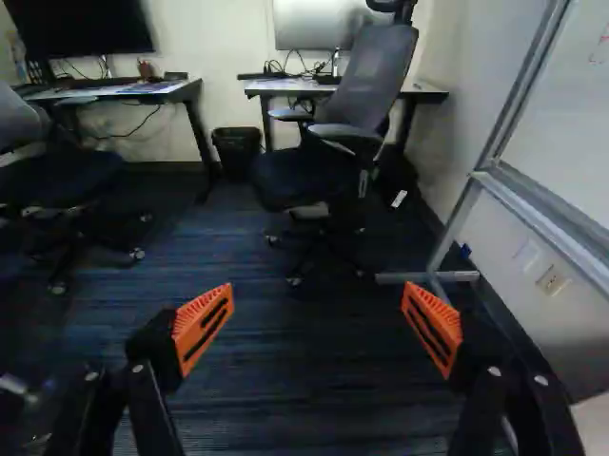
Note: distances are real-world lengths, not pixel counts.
The spot at pixel <59, 140> lies at a distance from the spot at pixel <185, 334> of about 67 inches.
Measured from the camera, the spot at pixel <410, 333> is 40 inches away.
In camera coordinates, the spot at pixel <59, 140> has a depth of 45 inches.
Of the spot at pixel <377, 352> and the spot at pixel <305, 121>, the one with the larger depth is the spot at pixel <305, 121>.
Of the spot at pixel <185, 334> and the spot at pixel <343, 372>, the more distant from the viewpoint is the spot at pixel <343, 372>.
The camera is separated from the spot at pixel <549, 412> by 3 inches.
